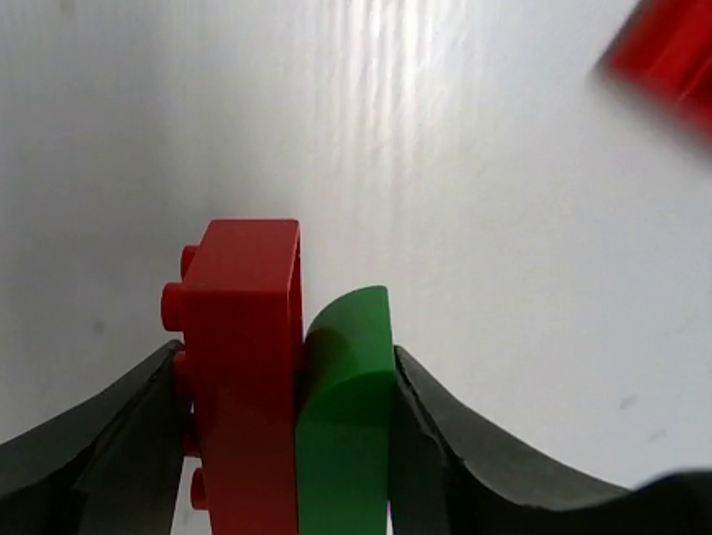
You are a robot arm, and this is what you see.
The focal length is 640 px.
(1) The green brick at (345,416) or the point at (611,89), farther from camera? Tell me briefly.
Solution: the point at (611,89)
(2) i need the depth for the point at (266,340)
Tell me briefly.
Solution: 11.4 cm from the camera.
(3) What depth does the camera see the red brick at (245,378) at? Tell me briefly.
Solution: 11.8 cm from the camera.
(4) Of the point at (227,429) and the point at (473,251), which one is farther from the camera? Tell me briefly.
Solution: The farther one is the point at (473,251).
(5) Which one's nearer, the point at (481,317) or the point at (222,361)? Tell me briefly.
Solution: The closer one is the point at (222,361).
